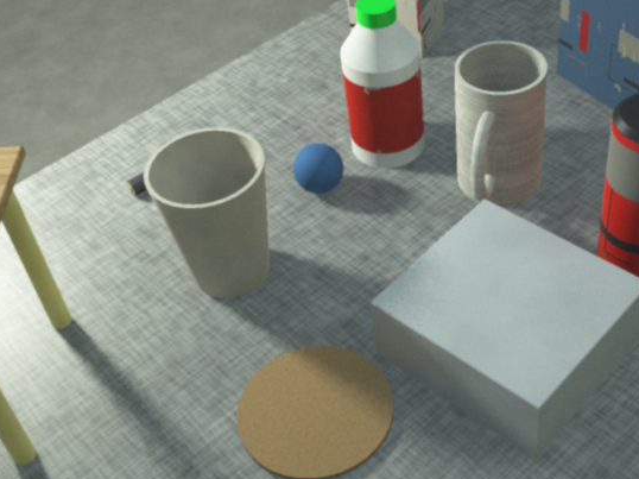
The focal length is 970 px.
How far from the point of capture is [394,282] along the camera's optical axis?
62.4 centimetres

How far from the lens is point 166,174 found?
68.1 centimetres

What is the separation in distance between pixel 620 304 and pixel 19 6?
77.79 inches

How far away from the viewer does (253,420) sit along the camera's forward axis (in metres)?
0.62

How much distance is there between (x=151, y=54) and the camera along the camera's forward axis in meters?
2.06

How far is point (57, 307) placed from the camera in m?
0.69

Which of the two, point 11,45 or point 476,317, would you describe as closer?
point 476,317

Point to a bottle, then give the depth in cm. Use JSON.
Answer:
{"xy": [383, 84], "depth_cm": 72.5}

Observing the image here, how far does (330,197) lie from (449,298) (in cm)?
18.8

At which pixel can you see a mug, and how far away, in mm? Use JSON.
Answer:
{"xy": [500, 121], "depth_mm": 680}

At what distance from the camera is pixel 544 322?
23.09 inches

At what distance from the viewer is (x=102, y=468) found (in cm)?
61.6

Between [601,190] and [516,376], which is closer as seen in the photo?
[516,376]

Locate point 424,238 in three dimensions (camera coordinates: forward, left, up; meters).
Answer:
(0.723, -0.079, 0.001)

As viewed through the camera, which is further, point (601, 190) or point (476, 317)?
point (601, 190)

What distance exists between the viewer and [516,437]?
1.914 feet

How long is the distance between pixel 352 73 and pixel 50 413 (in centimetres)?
32.4

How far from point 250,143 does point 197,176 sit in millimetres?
55

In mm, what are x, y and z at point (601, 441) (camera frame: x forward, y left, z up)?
(585, -171, -122)
